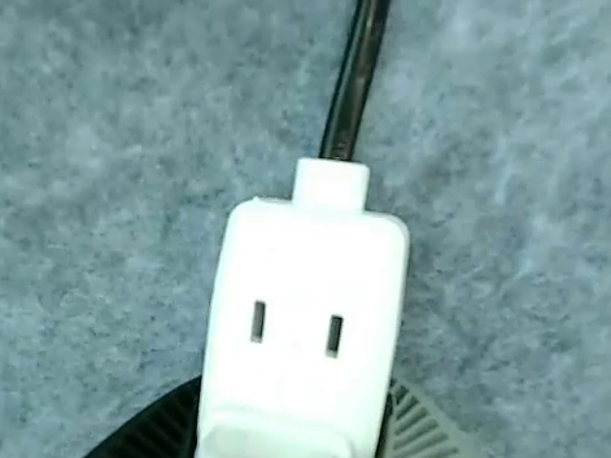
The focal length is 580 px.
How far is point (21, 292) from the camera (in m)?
0.115
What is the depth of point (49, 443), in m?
0.130
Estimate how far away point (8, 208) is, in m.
0.108
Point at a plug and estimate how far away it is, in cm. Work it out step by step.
Location: (305, 319)
Opposite edges: (203, 368), (381, 415)
Size in the image = sqrt((381 - 203)^2 + (415 - 368)^2) = 184 px
Actual size ≈ 3.1 cm
Distance from the camera = focal length * actual size / size in the image = 580 * 3.1 / 184 = 9.8 cm
